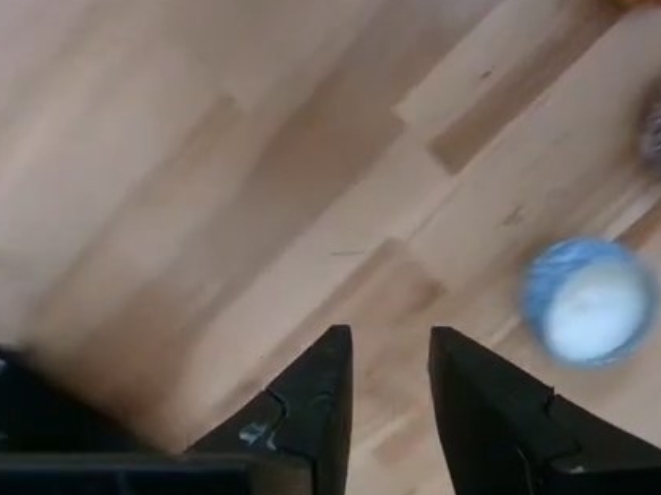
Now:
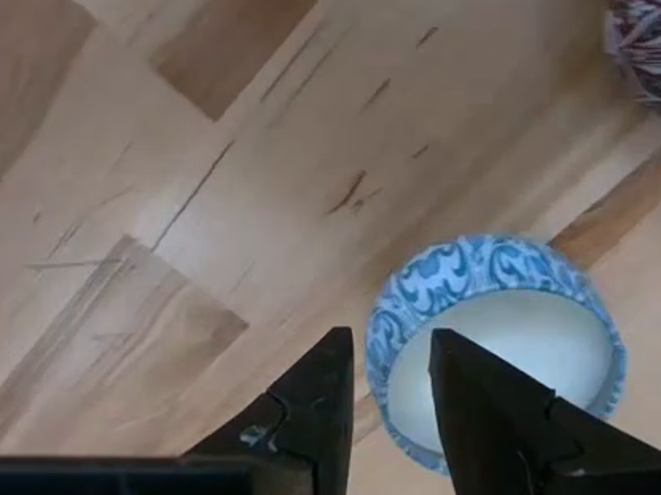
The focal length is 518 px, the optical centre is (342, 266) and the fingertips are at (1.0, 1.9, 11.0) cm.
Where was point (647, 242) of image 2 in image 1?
[660, 244]
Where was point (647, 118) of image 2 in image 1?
[659, 180]
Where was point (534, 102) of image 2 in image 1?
[607, 171]
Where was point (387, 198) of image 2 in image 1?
[532, 217]
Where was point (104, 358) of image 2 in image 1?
[358, 311]
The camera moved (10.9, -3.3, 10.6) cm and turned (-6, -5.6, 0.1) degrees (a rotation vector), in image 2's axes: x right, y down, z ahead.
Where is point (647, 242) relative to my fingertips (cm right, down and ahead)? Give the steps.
Same point in image 1: (660, 244)
Lens distortion: small
Corrected for the turn = (660, 244) rotated by (6, 5.6, -0.1) degrees = (738, 185)
Disparity in x = 738 - 647 = 91 px
Pixels from centre = 738 - 342 = 396 px
Depth = (focal length · move right - pixels from centre · move ahead) / disparity = (518 · 10.9 - 396 · 10.6) / 91 = (5646.2 - 4197.6) / 91 = 1448.6 / 91 = 15.9 cm
Right of the camera = (x - centre x) · depth / focal length = (647 - 342) · 15.9 / 518 = 9.4 cm
Down from the camera = (y - centre y) · depth / focal length = (242 - 266) · 15.9 / 518 = -0.7 cm
From the fingertips = (right, down, depth) - fingertips = (9.4, -0.7, 15.9) - (1.0, 1.9, 11.0) = (8.4, -2.6, 4.9) cm
Between the fingers? no
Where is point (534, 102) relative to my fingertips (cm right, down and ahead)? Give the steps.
Same point in image 1: (607, 171)
Lens distortion: small
Corrected for the turn = (607, 171) rotated by (6, 5.6, -0.1) degrees = (682, 106)
Disparity in x = 682 - 534 = 148 px
Pixels from centre = 682 - 342 = 340 px
Depth = (focal length · move right - pixels from centre · move ahead) / disparity = (518 · 10.9 - 340 · 10.6) / 148 = (5646.2 - 3604) / 148 = 2042.2 / 148 = 13.8 cm
Right of the camera = (x - centre x) · depth / focal length = (534 - 342) · 13.8 / 518 = 5.1 cm
Down from the camera = (y - centre y) · depth / focal length = (102 - 266) · 13.8 / 518 = -4.4 cm
From the fingertips = (right, down, depth) - fingertips = (5.1, -4.4, 13.8) - (1.0, 1.9, 11.0) = (4.1, -6.3, 2.8) cm
Between the fingers? no
